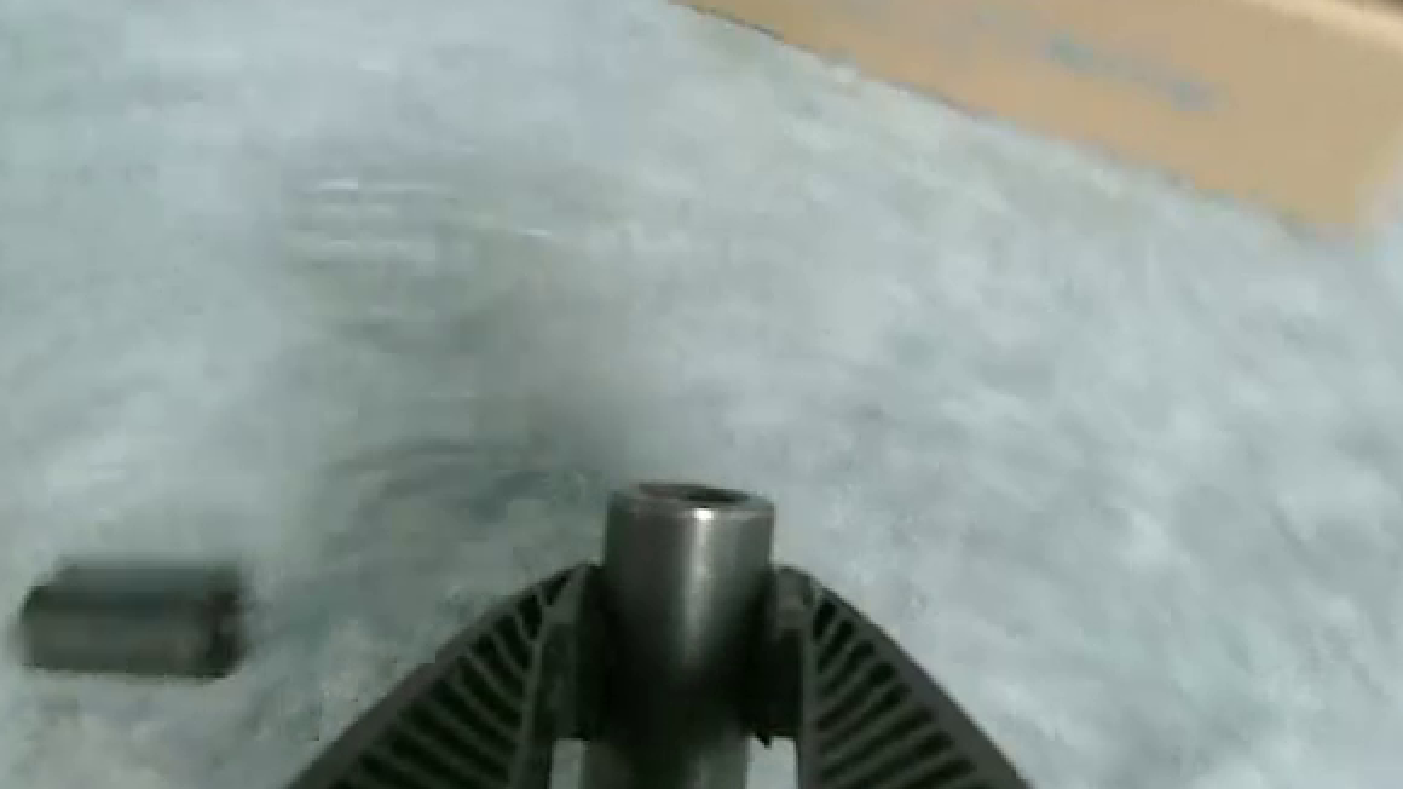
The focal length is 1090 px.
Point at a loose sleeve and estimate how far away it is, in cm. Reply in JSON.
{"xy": [134, 623], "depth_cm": 18.8}
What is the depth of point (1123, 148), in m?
0.218
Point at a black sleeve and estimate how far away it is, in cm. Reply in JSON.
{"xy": [685, 540], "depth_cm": 11.0}
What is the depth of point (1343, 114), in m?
0.186
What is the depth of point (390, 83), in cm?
24.4
